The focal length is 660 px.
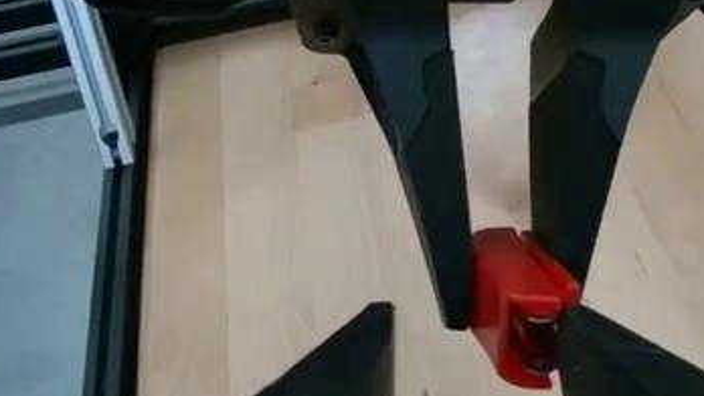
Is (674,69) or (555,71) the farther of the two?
(674,69)

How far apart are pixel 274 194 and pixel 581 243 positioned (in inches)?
11.66

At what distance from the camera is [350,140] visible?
41.7 cm

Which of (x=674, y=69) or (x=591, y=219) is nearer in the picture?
(x=591, y=219)

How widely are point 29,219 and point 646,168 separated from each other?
1.222ft

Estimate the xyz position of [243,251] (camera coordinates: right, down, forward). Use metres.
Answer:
(-0.061, 0.031, 0.384)

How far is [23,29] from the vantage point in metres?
0.506

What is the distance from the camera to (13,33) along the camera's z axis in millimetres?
508

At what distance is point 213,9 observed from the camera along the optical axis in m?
0.163

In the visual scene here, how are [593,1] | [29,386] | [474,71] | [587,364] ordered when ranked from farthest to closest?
1. [474,71]
2. [29,386]
3. [593,1]
4. [587,364]

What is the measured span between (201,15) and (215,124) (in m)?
0.287

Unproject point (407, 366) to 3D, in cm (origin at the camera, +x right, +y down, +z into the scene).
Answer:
(2.8, 8.5, 32.5)

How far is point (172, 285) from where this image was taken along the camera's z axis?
37.9 cm

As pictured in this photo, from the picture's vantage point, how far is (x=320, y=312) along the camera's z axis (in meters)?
0.352

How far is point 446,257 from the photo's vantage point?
0.121m

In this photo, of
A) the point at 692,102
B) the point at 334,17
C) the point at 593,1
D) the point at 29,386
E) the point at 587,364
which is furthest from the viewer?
the point at 692,102

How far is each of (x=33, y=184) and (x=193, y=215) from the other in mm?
113

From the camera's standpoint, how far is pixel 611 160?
4.74 inches

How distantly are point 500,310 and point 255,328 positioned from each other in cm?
26.2

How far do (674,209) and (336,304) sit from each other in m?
0.193

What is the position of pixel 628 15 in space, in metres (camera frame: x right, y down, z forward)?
(0.052, -0.034, 0.119)

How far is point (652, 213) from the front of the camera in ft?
1.145

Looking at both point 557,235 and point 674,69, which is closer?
point 557,235
